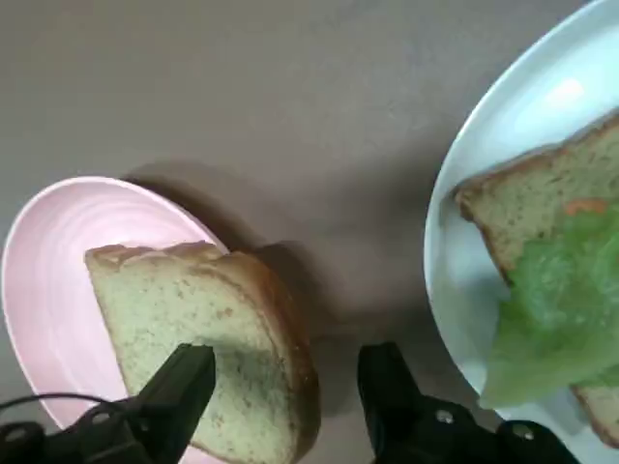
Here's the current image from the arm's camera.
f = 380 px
* **camera proximity the white plate near 462,232 vs the small pink plate near 44,275:** the white plate
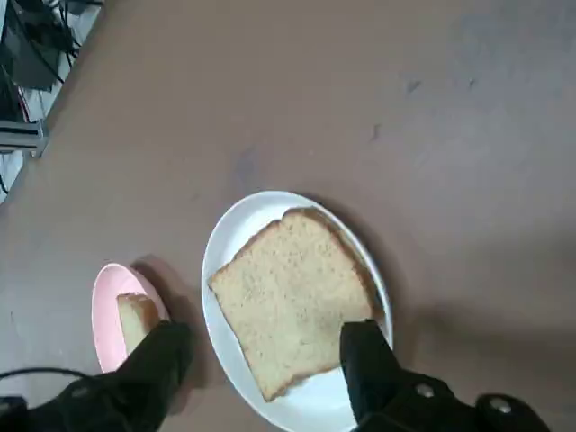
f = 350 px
* **camera proximity the slice near 292,298 vs the white plate near 236,236:** the slice
